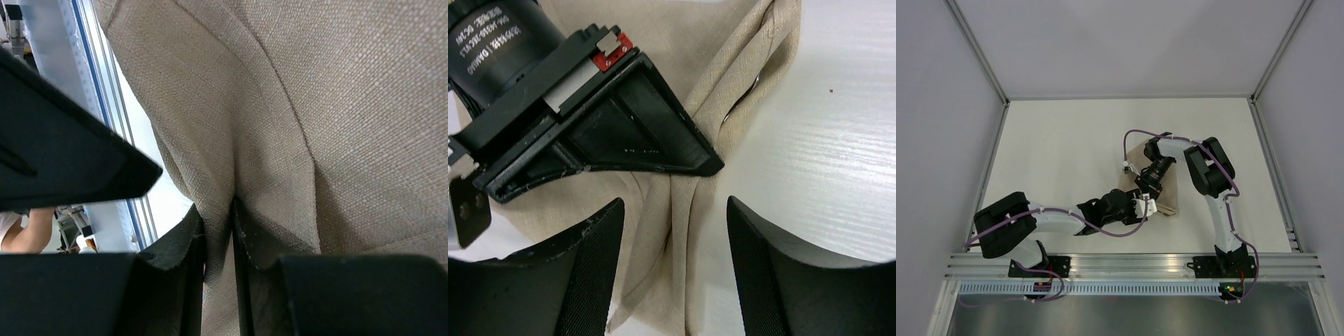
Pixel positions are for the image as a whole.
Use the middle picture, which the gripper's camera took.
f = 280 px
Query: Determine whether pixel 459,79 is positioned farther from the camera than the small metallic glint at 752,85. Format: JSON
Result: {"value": false}
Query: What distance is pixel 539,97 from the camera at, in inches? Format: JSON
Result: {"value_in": 4.7}
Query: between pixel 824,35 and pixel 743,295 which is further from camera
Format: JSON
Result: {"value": "pixel 824,35"}
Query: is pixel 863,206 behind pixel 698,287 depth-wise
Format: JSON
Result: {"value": false}
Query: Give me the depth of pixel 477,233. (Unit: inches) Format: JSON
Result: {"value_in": 6.7}
